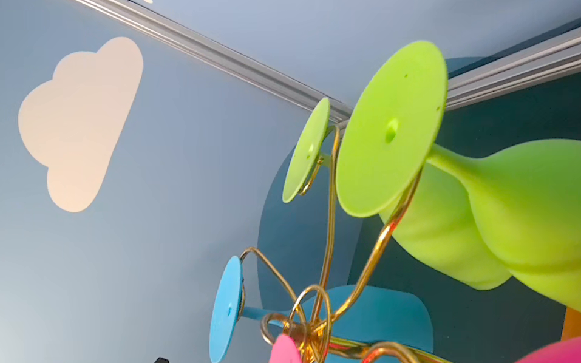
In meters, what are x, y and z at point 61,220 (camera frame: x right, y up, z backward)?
(-0.401, -0.063, -0.727)

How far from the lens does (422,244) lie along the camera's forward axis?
0.292 meters

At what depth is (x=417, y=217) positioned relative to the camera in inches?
11.19

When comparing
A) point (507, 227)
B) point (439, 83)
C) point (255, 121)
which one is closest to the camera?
point (439, 83)

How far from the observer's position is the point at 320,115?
281 mm

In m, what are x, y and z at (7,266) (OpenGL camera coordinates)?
(-0.475, -0.134, -0.698)

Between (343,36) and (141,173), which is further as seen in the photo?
(141,173)

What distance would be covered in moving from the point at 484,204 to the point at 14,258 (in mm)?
762

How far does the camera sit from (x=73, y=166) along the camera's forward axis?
2.414 ft

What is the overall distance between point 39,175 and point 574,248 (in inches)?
30.58

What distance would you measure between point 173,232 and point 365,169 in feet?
2.165

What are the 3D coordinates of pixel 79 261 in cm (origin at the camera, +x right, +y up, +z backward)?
(-37.3, -13.3, -73.3)

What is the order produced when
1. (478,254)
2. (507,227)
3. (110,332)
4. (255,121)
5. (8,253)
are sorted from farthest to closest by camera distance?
(255,121), (110,332), (8,253), (478,254), (507,227)

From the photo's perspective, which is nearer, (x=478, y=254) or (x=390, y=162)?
(x=390, y=162)

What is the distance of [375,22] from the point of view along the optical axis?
0.557 metres

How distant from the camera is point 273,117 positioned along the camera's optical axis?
85.8 centimetres

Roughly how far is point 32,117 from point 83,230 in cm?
20.1

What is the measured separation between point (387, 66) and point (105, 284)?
2.314ft

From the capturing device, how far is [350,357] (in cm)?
23.6

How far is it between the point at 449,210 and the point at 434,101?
0.146 meters

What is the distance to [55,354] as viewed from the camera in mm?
716

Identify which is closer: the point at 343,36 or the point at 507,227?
the point at 507,227

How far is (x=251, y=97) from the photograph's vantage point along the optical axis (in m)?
0.843
